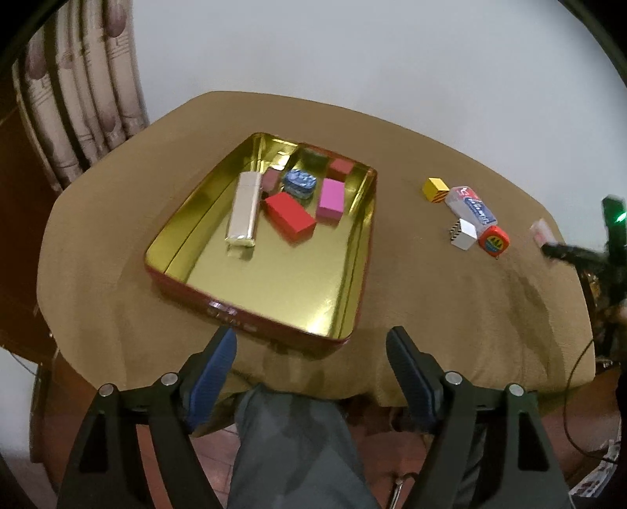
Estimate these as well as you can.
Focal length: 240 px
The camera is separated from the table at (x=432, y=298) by 9.8 inches.
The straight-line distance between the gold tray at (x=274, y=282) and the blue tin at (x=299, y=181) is 5.0 inches.
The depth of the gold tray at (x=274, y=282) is 9.2 inches.
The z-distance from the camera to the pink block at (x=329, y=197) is 11.1 inches.
